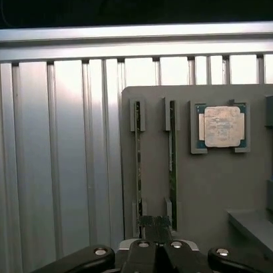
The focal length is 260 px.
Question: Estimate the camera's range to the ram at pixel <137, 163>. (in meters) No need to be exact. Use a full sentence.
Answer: Relative to the camera, the ram at pixel <137, 163> sits at a depth of 0.27 meters.

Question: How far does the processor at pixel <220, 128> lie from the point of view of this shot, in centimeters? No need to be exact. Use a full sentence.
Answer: The z-distance from the camera to the processor at pixel <220, 128> is 28 centimeters.

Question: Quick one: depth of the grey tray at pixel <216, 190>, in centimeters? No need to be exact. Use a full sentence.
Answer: The z-distance from the camera to the grey tray at pixel <216, 190> is 29 centimeters.

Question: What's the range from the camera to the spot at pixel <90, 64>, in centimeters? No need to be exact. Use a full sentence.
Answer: The estimated depth of the spot at pixel <90, 64> from the camera is 30 centimeters.

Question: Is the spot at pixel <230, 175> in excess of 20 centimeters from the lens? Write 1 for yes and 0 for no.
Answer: 1

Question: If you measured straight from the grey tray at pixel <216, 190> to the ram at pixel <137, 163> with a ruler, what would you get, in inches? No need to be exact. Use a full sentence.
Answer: The straight-line distance between the grey tray at pixel <216, 190> and the ram at pixel <137, 163> is 4 inches.

